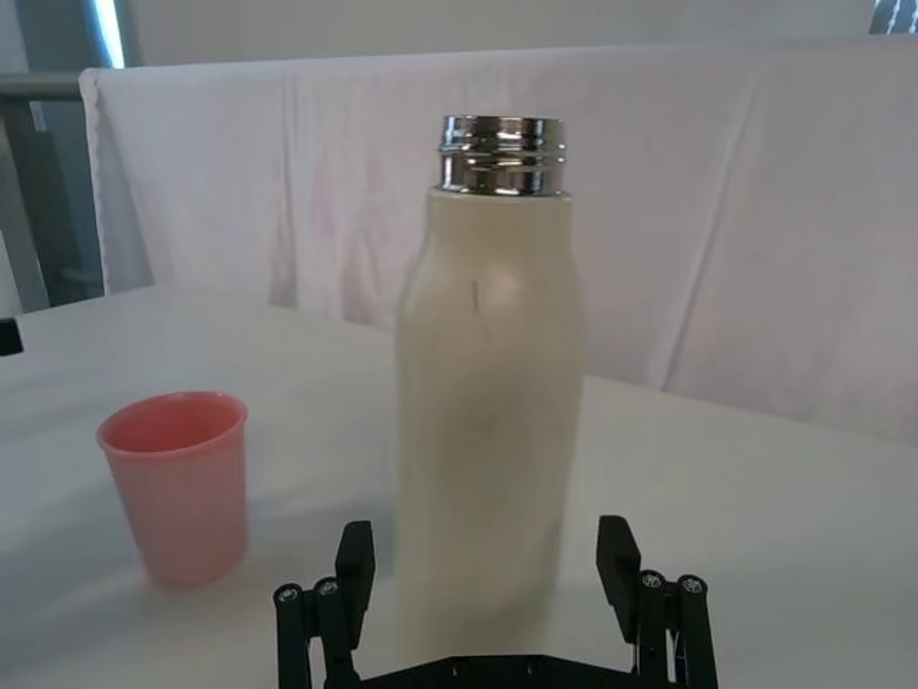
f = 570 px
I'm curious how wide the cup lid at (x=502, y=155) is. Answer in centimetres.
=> 2.1 cm
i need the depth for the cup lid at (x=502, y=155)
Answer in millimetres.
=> 162 mm
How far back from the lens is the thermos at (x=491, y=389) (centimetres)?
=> 17.2 cm
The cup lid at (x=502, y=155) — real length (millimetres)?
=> 37 mm
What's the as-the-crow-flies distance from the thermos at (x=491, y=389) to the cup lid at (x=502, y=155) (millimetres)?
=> 69 mm
